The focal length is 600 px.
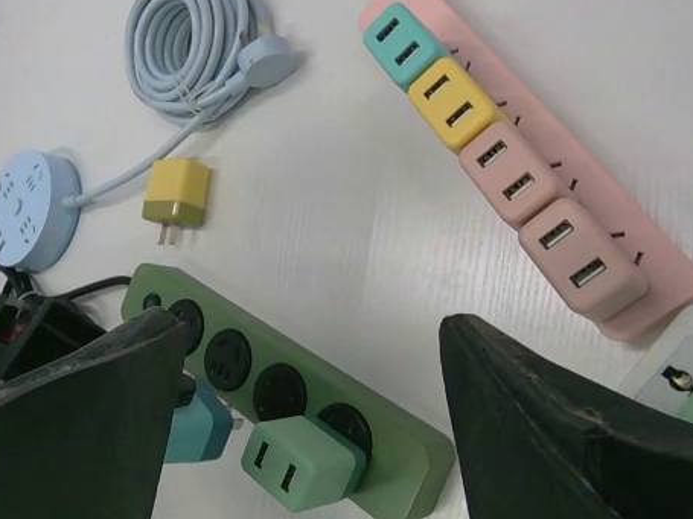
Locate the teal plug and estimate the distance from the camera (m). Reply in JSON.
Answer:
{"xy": [200, 431], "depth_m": 0.280}

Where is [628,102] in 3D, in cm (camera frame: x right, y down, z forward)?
(13.4, -7.5, 28.8)

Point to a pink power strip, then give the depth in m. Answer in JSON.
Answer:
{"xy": [587, 178], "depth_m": 0.264}

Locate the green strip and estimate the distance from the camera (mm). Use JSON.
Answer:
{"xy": [404, 461], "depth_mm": 285}

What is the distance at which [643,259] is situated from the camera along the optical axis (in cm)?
24.8

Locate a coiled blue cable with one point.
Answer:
(188, 31)

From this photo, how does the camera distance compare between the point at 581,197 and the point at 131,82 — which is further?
the point at 131,82

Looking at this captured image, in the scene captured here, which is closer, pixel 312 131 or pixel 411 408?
pixel 411 408

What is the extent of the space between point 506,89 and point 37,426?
26.8 cm

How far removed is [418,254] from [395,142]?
0.232 feet

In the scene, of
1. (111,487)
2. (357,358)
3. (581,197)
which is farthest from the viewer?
(357,358)

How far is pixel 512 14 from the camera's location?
329 mm

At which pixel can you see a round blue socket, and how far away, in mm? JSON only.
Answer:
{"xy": [35, 209], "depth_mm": 497}

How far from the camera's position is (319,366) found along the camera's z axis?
1.082 ft

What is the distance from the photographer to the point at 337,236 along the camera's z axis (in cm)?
36.5

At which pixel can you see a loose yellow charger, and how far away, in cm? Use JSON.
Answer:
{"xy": [175, 195], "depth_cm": 40.9}

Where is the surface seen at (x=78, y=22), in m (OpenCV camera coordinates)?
(-0.264, -0.234, 0.569)

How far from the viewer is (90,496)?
90mm

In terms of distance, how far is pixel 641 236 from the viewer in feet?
0.818

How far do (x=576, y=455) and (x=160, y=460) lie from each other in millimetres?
92

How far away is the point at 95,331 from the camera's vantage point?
27.4 cm

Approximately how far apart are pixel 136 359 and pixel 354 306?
24.4cm

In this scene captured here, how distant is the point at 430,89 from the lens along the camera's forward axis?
0.854 ft
